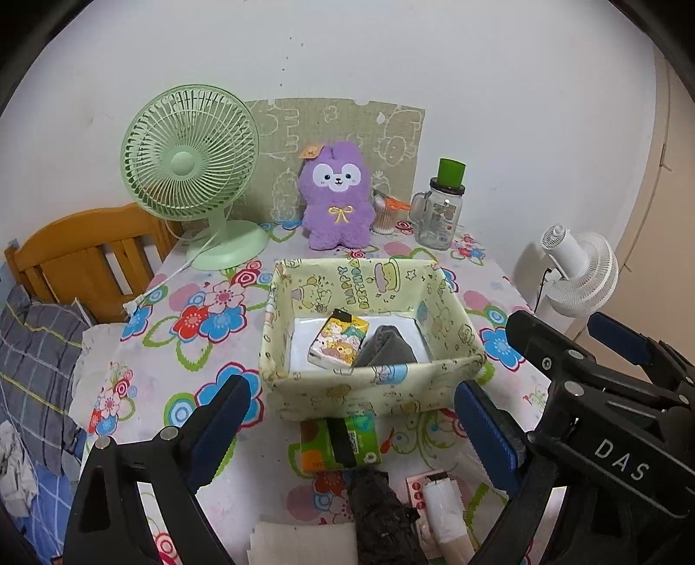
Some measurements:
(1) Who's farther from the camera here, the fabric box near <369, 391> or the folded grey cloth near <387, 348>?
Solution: the folded grey cloth
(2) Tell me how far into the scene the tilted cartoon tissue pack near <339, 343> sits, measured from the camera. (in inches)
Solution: approximately 11.5 inches
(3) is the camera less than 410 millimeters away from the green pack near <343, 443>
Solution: yes
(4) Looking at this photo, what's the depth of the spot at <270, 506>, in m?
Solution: approximately 0.186 meters
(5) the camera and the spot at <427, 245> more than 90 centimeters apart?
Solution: no
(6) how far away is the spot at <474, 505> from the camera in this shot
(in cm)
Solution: approximately 18.9 centimeters
